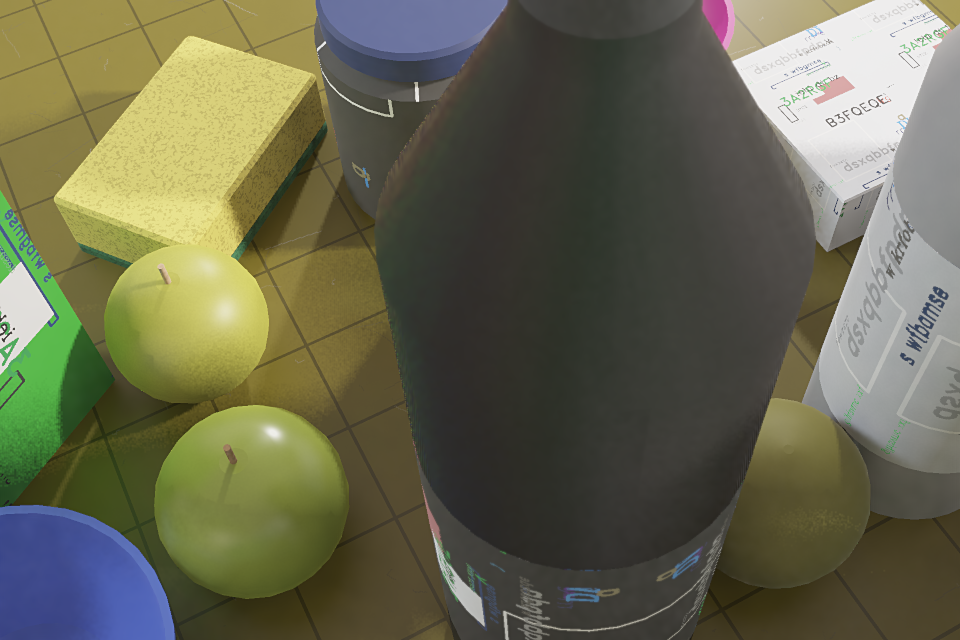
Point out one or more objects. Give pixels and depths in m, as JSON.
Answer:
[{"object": "ball", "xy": [797, 501], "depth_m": 0.382}]

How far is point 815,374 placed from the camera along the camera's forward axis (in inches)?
17.35

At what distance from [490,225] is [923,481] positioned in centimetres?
27.6

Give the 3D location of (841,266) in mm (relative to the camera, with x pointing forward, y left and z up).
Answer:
(507, -157, 23)

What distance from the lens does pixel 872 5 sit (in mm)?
545

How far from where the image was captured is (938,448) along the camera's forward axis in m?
0.39

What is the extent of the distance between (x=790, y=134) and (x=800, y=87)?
0.03 meters

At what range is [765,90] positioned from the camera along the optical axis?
0.52m

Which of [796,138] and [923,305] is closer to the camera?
[923,305]

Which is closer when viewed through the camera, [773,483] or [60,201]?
[773,483]

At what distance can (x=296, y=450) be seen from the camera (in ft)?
1.33

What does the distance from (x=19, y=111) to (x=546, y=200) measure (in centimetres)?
46.5

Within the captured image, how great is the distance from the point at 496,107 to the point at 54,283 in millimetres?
288

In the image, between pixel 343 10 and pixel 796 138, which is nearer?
pixel 343 10

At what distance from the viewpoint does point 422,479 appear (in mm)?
301

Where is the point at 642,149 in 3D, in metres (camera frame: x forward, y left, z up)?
(0.187, -0.026, 0.027)

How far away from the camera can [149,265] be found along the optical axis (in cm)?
45.3

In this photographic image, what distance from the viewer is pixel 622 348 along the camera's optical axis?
20.4 cm
